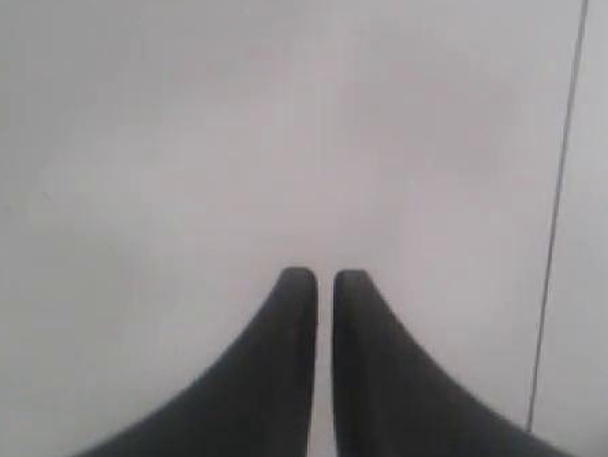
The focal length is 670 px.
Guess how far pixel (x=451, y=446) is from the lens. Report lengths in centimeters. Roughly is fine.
roughly 6 centimeters
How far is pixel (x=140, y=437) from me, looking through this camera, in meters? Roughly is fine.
roughly 0.07 meters
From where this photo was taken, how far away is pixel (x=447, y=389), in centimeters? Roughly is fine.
roughly 8 centimeters
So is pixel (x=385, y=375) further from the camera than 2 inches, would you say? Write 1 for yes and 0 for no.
1
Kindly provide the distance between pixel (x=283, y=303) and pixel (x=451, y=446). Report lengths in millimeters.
roughly 44 millimeters
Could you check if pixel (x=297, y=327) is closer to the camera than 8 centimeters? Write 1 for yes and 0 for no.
0
